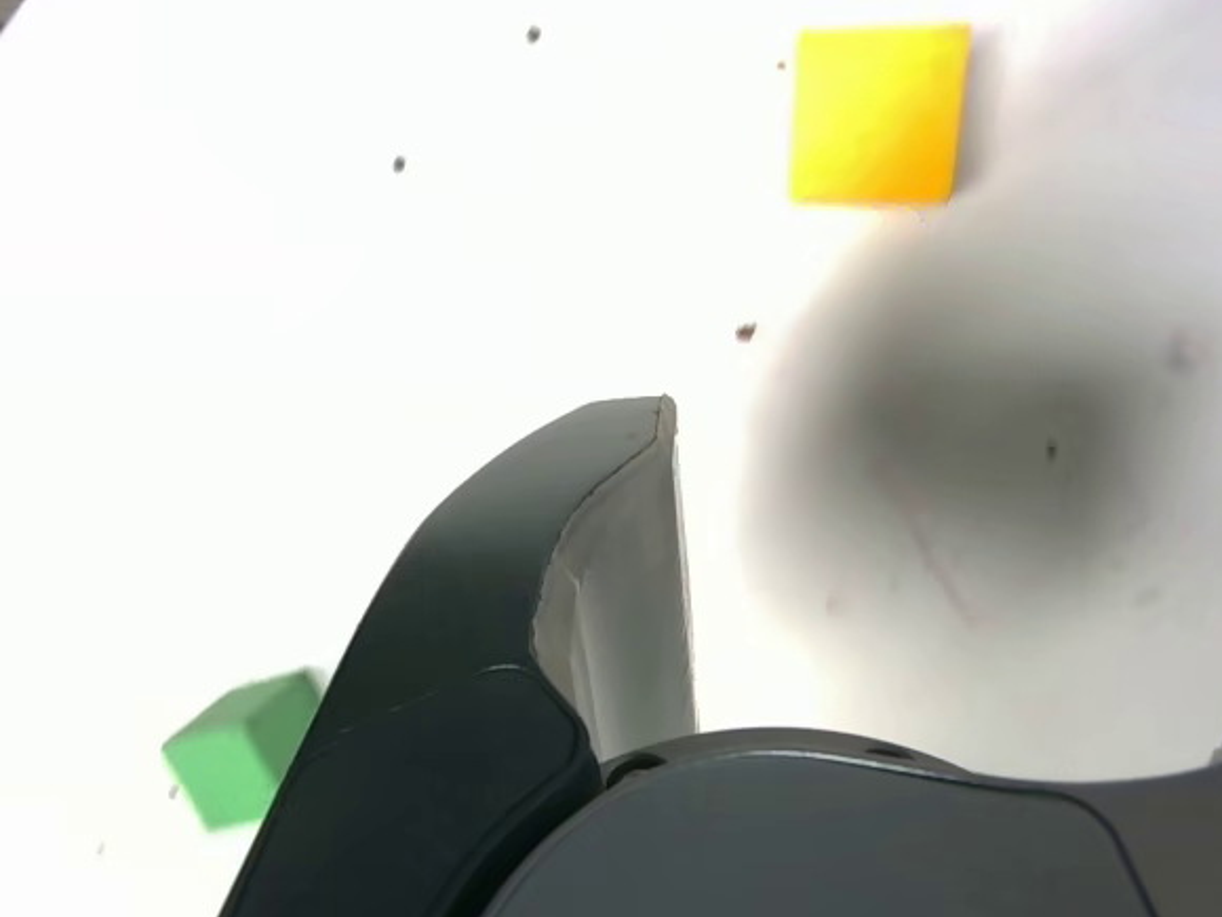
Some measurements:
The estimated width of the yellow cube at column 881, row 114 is 0.040 m.
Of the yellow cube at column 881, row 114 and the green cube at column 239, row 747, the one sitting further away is the green cube.
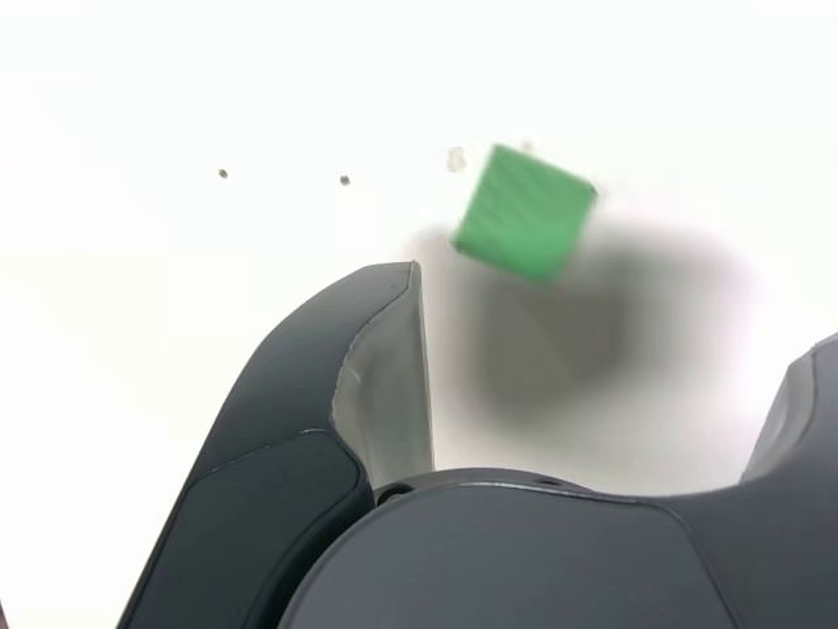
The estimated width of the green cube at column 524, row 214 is 0.041 m.
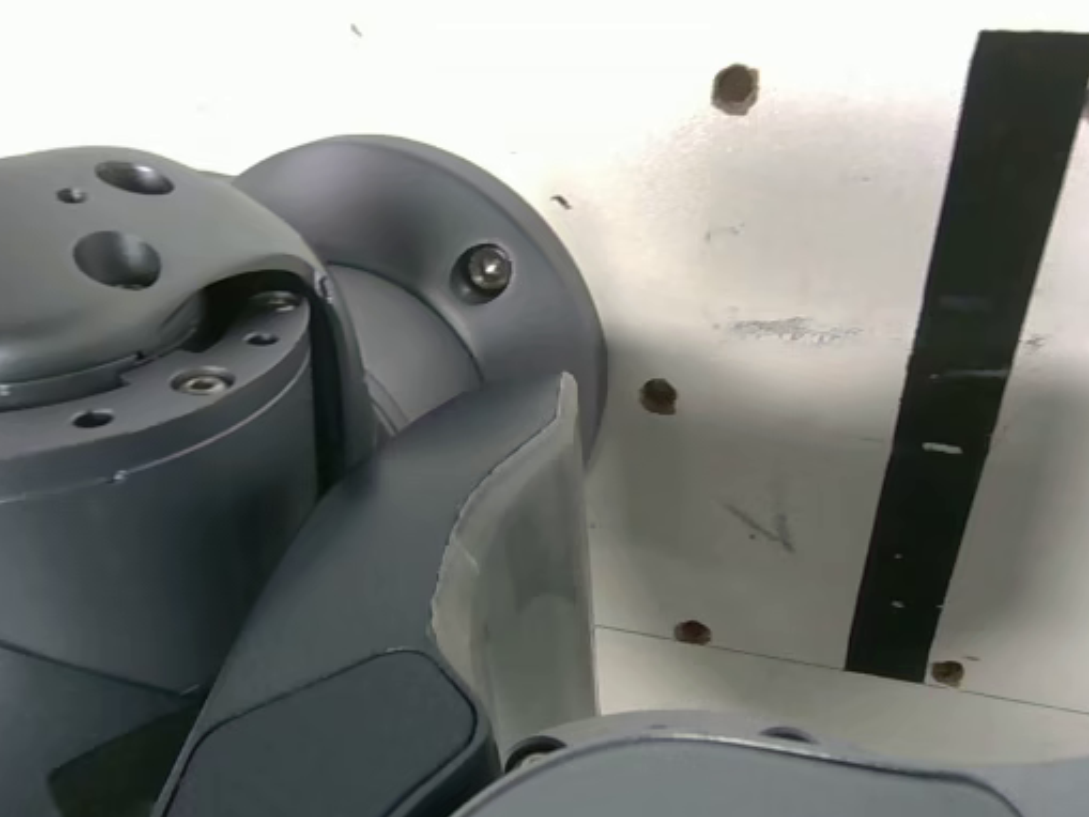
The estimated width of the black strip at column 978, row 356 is 0.020 m.
